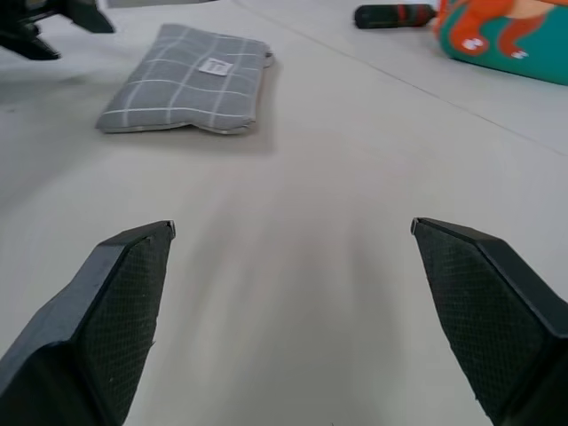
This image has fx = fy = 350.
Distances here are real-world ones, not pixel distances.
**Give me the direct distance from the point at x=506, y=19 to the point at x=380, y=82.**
17.2 cm

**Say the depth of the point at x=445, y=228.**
8.7 cm

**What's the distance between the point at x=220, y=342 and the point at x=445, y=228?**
10.6 cm

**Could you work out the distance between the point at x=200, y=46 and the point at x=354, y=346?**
32.0 cm

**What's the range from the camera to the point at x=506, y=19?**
39.4 cm

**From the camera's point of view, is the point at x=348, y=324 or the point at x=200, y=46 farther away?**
the point at x=200, y=46

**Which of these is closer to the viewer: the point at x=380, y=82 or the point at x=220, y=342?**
the point at x=220, y=342

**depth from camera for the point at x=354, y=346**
15.0 cm

